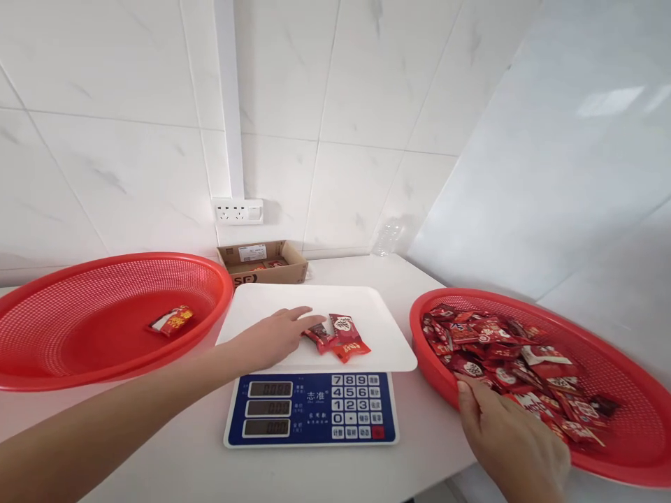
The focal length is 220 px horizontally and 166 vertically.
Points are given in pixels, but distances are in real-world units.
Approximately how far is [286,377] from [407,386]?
0.735 feet

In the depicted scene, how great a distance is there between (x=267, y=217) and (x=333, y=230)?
215 millimetres

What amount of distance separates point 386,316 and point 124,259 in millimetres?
560

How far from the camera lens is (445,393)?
0.35 meters

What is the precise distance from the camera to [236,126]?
0.41 metres

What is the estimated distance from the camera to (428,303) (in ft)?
1.64

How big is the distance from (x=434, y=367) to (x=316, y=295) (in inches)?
9.40

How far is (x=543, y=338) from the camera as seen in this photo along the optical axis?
0.50 m

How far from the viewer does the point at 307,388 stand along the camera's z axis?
1.011 ft

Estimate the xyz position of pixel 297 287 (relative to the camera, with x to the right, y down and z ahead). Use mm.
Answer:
(-85, 105, 474)

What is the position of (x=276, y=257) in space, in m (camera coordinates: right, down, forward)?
(-0.190, 0.028, 0.680)

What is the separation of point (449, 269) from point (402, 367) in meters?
0.53

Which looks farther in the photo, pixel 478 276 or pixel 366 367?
pixel 478 276

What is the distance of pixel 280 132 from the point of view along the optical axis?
0.47 metres

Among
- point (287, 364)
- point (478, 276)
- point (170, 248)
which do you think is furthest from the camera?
point (478, 276)

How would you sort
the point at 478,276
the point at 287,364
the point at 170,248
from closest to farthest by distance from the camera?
the point at 287,364 < the point at 170,248 < the point at 478,276

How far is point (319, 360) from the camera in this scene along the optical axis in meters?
0.32

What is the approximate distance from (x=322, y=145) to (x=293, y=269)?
0.40 m

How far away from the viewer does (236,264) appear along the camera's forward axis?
62.7 centimetres

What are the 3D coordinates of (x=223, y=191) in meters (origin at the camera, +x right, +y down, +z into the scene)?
(-0.262, -0.186, 0.484)

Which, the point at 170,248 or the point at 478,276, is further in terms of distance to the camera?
the point at 478,276

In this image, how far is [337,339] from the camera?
1.152 ft
